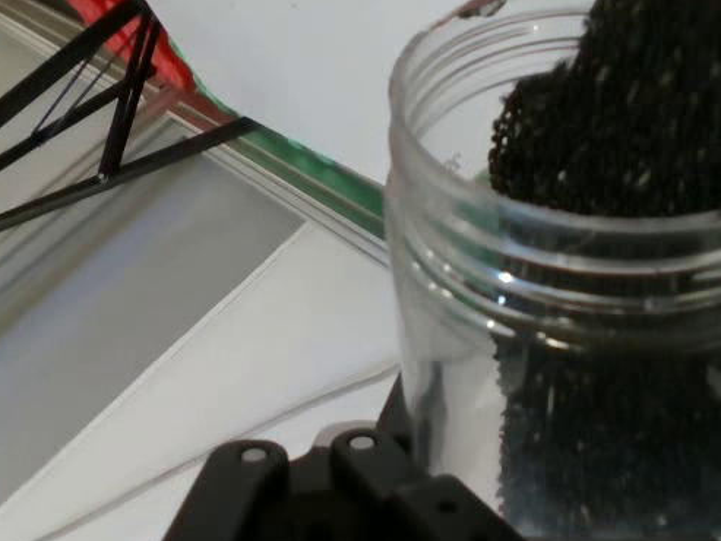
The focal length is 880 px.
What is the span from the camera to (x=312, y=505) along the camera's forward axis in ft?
0.435

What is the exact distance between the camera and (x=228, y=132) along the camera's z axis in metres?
0.829

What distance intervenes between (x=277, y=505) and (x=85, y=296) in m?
0.982

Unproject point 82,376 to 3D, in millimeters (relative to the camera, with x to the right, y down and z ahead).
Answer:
(-300, 114, 973)

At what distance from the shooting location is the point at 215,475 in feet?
0.427

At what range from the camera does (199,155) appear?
3.815 ft

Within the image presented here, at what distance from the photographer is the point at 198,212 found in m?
1.085

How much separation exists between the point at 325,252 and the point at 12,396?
38.4 centimetres

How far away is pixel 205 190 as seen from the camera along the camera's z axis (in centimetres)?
110.8

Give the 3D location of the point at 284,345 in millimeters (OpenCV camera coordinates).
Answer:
(-75, 75, 881)

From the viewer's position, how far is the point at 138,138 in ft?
3.746

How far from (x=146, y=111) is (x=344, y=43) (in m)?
0.698

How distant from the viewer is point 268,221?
3.339 feet

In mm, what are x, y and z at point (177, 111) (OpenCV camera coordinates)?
(-235, -204, 1139)

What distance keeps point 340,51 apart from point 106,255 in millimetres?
652

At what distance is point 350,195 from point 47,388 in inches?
15.81

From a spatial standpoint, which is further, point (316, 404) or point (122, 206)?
point (122, 206)

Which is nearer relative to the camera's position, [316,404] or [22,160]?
[316,404]

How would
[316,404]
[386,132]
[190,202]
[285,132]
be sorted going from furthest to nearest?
[190,202] → [316,404] → [285,132] → [386,132]

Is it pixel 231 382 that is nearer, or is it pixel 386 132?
pixel 386 132

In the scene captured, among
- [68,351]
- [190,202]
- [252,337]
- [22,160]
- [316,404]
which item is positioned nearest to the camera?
[316,404]

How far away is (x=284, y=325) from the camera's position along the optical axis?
0.899 meters

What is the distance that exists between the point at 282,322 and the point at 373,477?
781 millimetres
